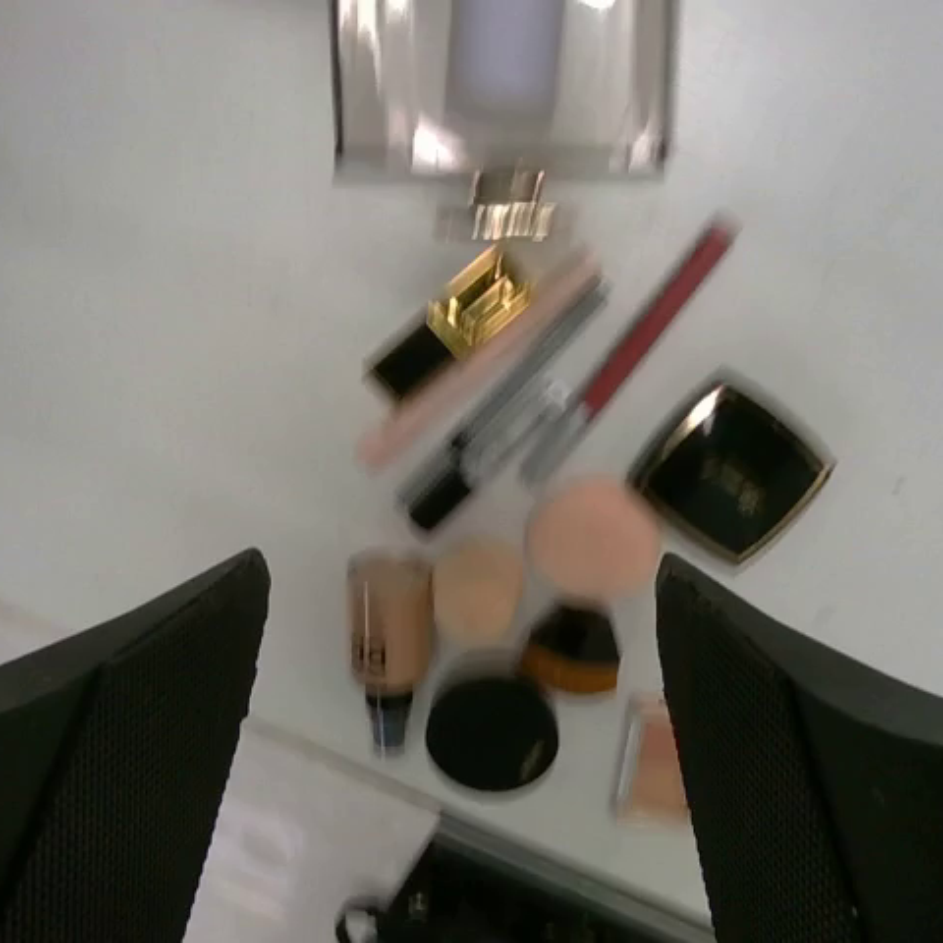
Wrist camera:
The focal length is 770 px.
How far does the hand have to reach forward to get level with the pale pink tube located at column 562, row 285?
182 millimetres
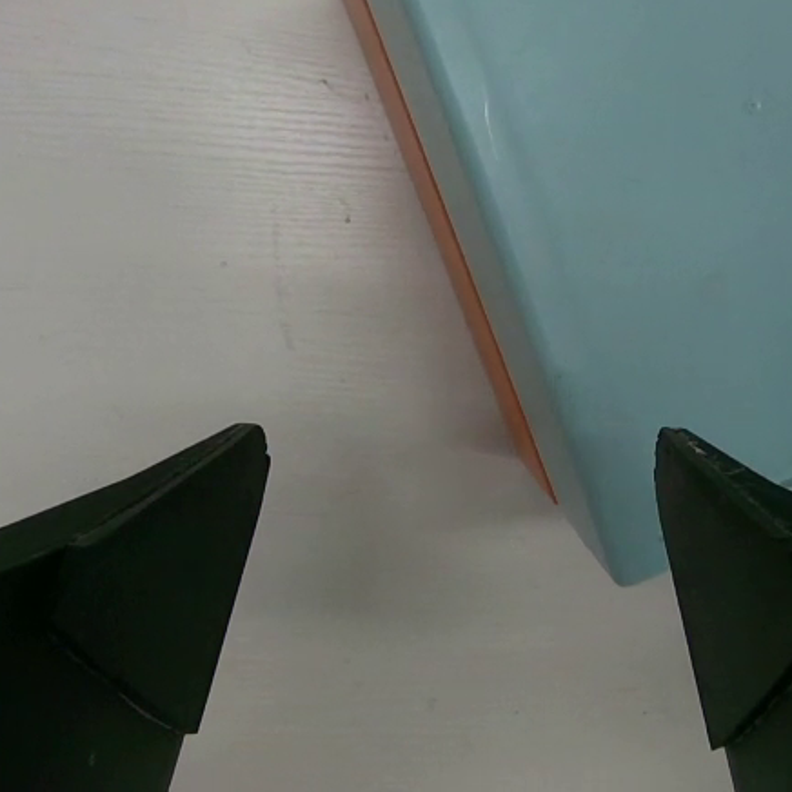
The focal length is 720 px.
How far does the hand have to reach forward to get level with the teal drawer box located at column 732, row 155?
87 millimetres
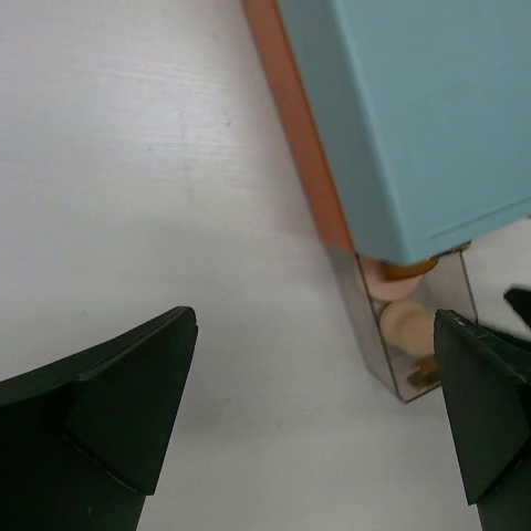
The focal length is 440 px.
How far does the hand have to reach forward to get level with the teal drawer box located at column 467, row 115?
111 millimetres
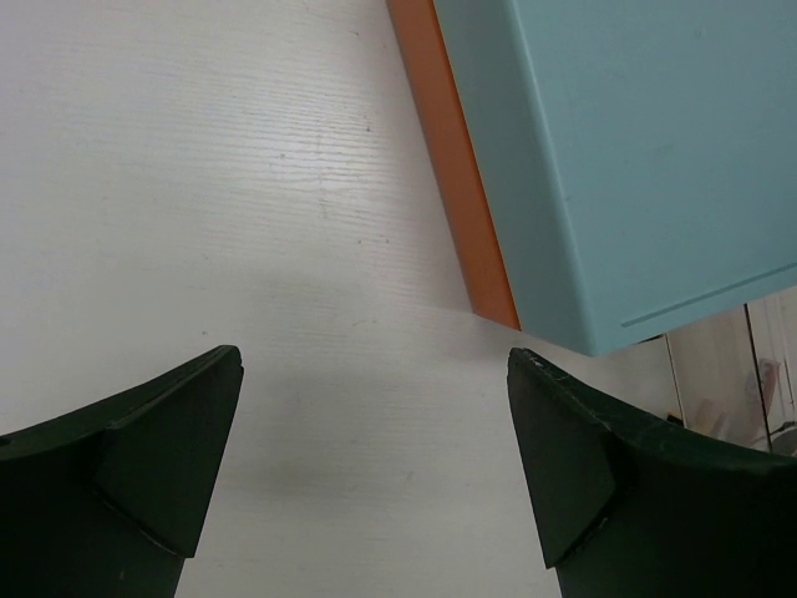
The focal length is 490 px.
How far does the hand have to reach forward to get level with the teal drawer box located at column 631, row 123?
99 millimetres
